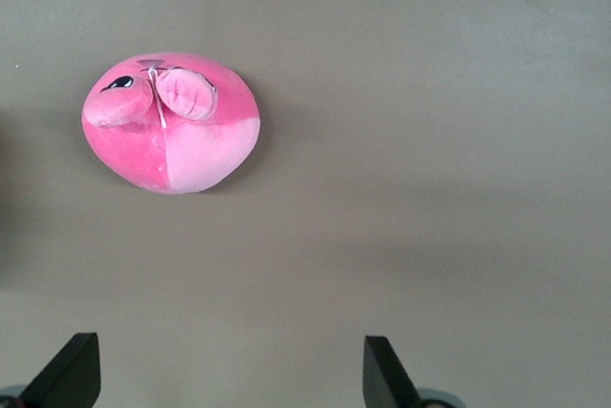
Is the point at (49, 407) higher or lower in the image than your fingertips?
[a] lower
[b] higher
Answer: a
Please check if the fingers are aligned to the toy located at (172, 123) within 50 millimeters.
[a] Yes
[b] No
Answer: b
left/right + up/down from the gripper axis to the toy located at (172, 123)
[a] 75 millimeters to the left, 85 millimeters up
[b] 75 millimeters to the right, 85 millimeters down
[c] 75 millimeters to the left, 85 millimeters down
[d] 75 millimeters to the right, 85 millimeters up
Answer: a
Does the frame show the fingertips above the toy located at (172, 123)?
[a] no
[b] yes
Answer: a
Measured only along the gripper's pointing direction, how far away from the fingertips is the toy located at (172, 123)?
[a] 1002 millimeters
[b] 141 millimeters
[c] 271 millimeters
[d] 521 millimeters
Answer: c
